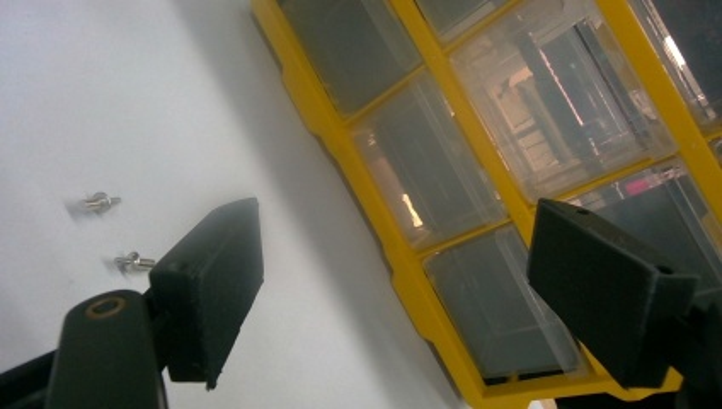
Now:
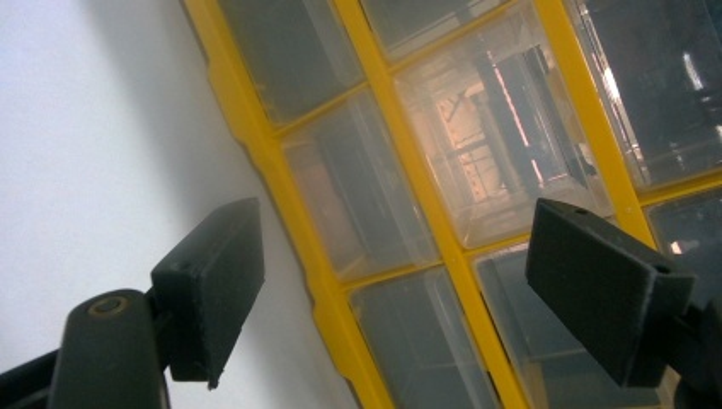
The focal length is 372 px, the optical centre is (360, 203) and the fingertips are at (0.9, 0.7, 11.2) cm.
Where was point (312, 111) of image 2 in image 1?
[377, 98]
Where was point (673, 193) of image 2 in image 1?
out of view
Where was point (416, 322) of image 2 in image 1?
[491, 281]
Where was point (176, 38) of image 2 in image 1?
[255, 53]
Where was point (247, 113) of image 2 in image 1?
[319, 108]
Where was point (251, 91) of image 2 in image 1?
[320, 88]
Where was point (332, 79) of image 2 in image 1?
[393, 65]
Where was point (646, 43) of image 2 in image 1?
[702, 4]
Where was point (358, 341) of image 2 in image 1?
[436, 304]
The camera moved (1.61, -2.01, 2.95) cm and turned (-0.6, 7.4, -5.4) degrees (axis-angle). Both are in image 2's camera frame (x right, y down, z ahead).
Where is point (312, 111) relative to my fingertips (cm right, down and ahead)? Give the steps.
In image 1: (377, 98)
Lens distortion: small
Without the rotation = (377, 98) rotated by (0.6, -7.4, 5.4) degrees = (339, 94)
Parallax in x = 339 - 312 = 27 px
Pixels from centre = 339 - 360 = -21 px
Depth = (focal length * move right - pixels from centre * move ahead) / parallax = (372 * 1.61 - (-21) * 2.95) / 27 = (598.92 - (-61.95)) / 27 = 660.87 / 27 = 24.5 cm
Right of the camera = (x - centre x) * depth / focal length = (312 - 360) * 24.5 / 372 = -3.2 cm
Down from the camera = (y - centre y) * depth / focal length = (111 - 203) * 24.5 / 372 = -6.1 cm
From the fingertips = (right, down, depth) - fingertips = (-3.2, -6.1, 24.5) - (0.9, 0.7, 11.2) = (-4.1, -6.8, 13.3) cm
Between the fingers? no
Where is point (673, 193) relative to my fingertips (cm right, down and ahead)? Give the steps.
In image 1: out of view, so can't triangulate
Depth: about 18.6 cm
Right of the camera: about 15.9 cm
Down from the camera: about -0.5 cm
From the fingertips = (right, down, depth) - fingertips = (15.9, -0.5, 18.6) - (0.9, 0.7, 11.2) = (15.0, -1.2, 7.4) cm
Between the fingers? no
